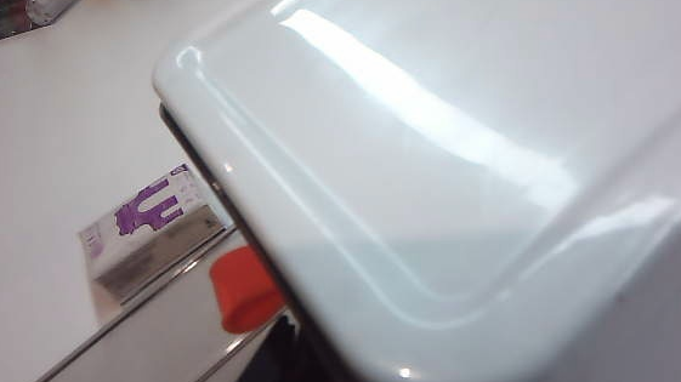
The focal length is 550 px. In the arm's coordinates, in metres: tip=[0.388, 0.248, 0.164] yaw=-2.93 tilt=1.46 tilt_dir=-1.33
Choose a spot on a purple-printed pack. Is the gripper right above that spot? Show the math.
Purple-printed pack: at (148, 231)
Spot straight below the gripper: (298, 340)
Gap right in the image ≈ -0.152 m
Gap up in the image ≈ 0.155 m
Image right, in the arm's axes = (cos(yaw), sin(yaw)) = (cos(-2.93), sin(-2.93)) = (-0.978, -0.210)
Image up, in the arm's axes = (-sin(yaw), cos(yaw)) = (0.210, -0.978)
Move = gap right · image right + gap up · image up = -0.152 · (-0.978, -0.210) + 0.155 · (0.210, -0.978) = (0.181, -0.120) m
Target = tip + move = (0.388, 0.248) + (0.181, -0.120) = (0.569, 0.128) m
Length of the move = √(0.181² + (-0.120)²) = 0.217 m
Lined up (within 0.02 m)? 0.217 ≥ 0.02, so no
